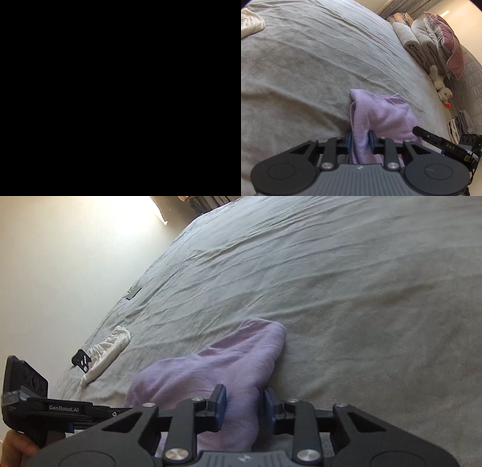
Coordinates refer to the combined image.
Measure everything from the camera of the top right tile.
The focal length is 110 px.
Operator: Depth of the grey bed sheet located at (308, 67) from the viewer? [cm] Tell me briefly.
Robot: About 16.8 cm.
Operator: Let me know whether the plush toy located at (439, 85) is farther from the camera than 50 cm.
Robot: Yes.
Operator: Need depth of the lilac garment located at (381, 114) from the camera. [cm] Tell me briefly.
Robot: It's about 17.2 cm away.
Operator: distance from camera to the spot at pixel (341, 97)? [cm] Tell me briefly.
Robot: About 18.3 cm.
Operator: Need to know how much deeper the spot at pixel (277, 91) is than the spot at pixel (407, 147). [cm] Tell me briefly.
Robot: The spot at pixel (277, 91) sits 3.8 cm further back.
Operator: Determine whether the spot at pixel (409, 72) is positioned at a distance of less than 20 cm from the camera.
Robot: No.
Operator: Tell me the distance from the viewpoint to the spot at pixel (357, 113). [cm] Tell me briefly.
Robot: It's 15.4 cm away.
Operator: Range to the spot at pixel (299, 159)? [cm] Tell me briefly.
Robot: 6.1 cm.
